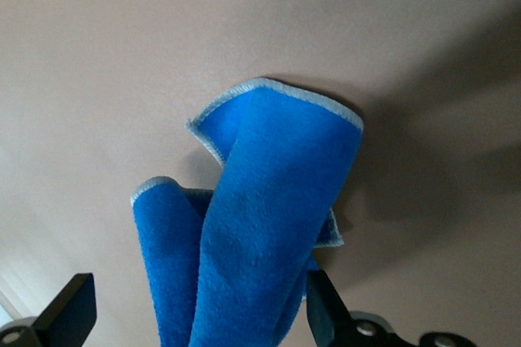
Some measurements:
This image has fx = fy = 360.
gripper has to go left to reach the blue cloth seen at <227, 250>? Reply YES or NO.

NO

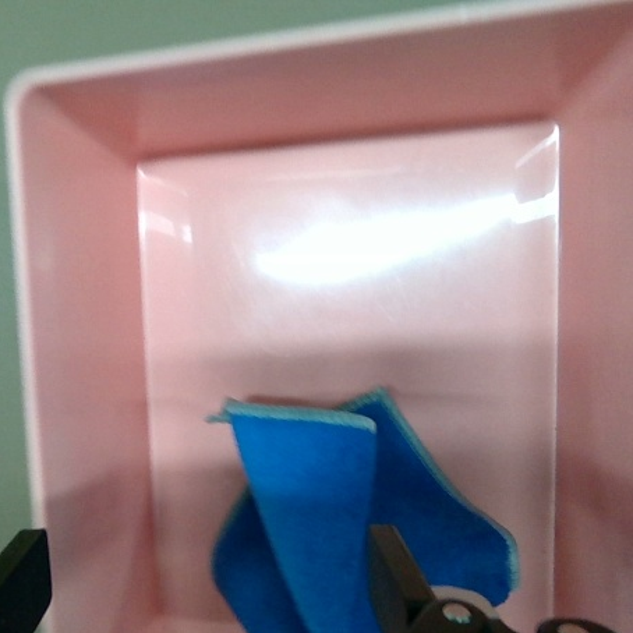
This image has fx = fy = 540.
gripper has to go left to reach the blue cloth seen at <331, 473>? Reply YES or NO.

NO

